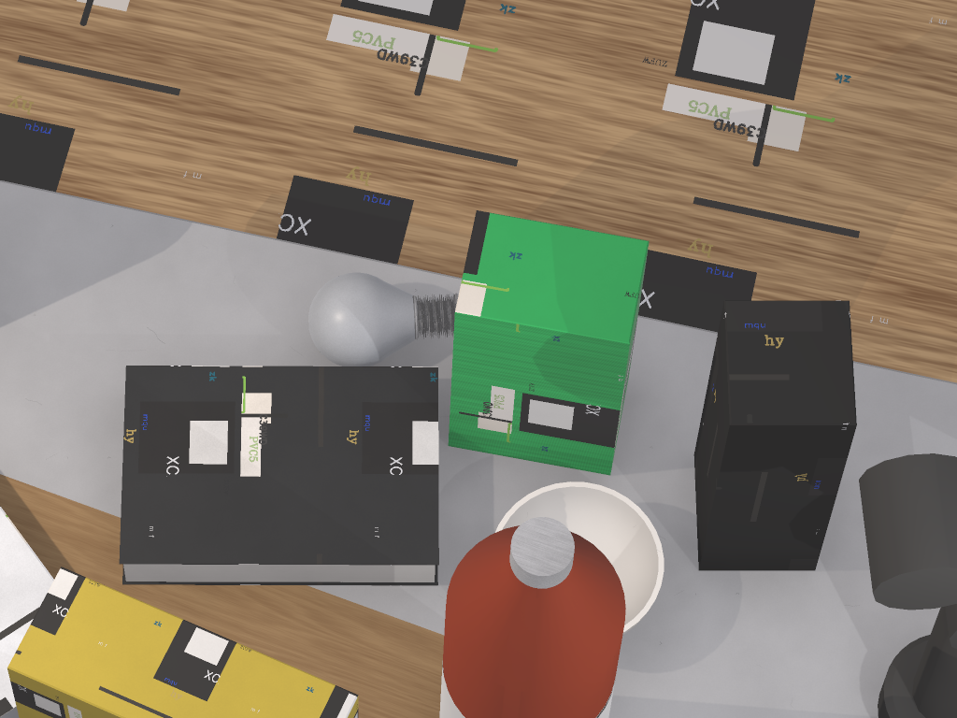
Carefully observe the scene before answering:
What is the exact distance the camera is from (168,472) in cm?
211.0

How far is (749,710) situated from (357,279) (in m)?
0.32

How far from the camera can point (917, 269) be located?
2.95 m

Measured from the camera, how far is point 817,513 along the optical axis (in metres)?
2.05

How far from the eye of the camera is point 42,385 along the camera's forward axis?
2164 millimetres

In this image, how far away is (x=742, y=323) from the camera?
1.97 meters

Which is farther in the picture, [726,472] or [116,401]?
[116,401]

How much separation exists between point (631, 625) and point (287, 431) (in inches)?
8.72

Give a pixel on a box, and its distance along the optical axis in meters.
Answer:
[544, 341], 2.010 meters

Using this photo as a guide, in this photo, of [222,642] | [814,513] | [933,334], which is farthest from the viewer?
[933,334]

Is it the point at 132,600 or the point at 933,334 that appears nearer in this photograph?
the point at 132,600

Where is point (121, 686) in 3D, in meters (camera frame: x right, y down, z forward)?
(-0.175, 0.161, 1.877)

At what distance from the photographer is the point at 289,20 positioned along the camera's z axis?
9.945 feet

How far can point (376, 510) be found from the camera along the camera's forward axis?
210.3 centimetres

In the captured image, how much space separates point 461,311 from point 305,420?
6.51 inches

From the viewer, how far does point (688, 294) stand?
2938 mm

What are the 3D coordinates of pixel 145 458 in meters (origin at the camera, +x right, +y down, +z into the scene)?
(-0.184, 0.055, 2.113)

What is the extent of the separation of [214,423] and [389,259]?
2.731ft
